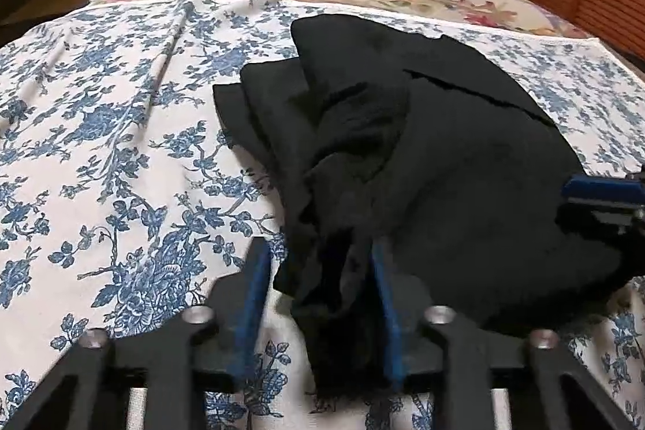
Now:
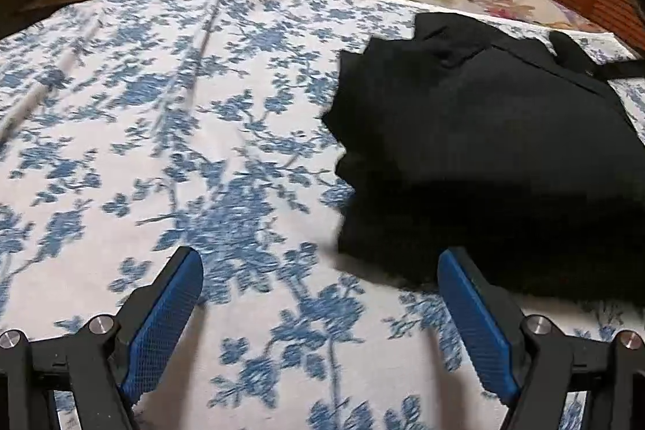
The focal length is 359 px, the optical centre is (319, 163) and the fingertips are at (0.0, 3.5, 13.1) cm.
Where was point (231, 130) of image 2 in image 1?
[178, 172]
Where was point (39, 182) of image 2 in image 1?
out of view
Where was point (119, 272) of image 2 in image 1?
[60, 329]
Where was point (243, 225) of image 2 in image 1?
[174, 285]
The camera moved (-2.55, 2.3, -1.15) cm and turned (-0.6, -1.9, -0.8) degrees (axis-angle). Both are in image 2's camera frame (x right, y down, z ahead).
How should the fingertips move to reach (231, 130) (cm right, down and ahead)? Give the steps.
Match in image 1: (178, 172)
Lens distortion: too large to triangulate
Depth ≈ 23.2 cm
Right of the camera = (x - centre x) × depth / focal length = (231 - 319) × 23.2 / 359 = -5.7 cm
Down from the camera = (y - centre y) × depth / focal length = (130 - 163) × 23.2 / 359 = -2.1 cm
From the fingertips = (right, down, depth) - fingertips = (-5.7, -2.1, 23.2) - (0.0, 3.5, 13.1) = (-5.7, -5.6, 10.1) cm
Would closing now pinch that exact spot? no
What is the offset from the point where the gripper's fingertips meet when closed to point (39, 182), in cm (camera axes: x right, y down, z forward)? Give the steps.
Match in image 1: out of view, so can't triangulate
Depth ≈ 16.6 cm
Right of the camera ≈ -16.8 cm
Down from the camera ≈ 1.2 cm
From the fingertips = (right, down, depth) - fingertips = (-16.8, 1.2, 16.6) - (0.0, 3.5, 13.1) = (-16.8, -2.3, 3.5) cm
Would closing now pinch that exact spot? no
